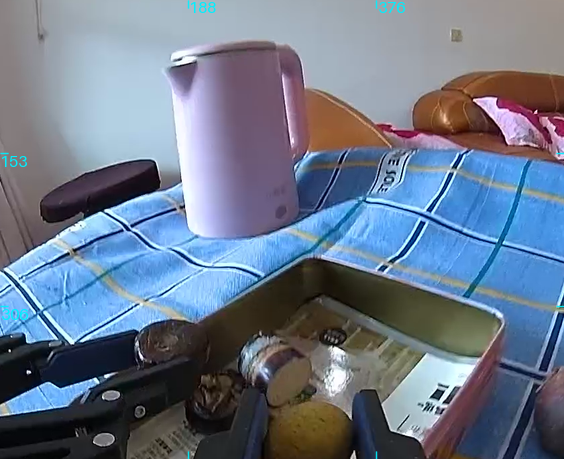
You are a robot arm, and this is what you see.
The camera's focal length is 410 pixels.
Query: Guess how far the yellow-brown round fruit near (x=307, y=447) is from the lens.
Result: 9.5 cm
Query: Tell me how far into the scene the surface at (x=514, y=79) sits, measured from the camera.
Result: 233.6 cm
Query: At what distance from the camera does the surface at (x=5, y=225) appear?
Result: 174.3 cm
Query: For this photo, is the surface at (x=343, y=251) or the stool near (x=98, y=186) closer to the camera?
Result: the surface at (x=343, y=251)
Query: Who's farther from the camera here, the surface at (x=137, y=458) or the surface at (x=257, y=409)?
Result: the surface at (x=137, y=458)
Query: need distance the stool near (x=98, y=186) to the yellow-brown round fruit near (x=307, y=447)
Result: 188.1 cm
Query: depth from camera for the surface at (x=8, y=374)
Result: 14.4 cm
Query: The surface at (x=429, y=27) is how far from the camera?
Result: 234.3 cm
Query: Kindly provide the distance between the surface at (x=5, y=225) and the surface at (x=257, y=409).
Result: 214.9 cm
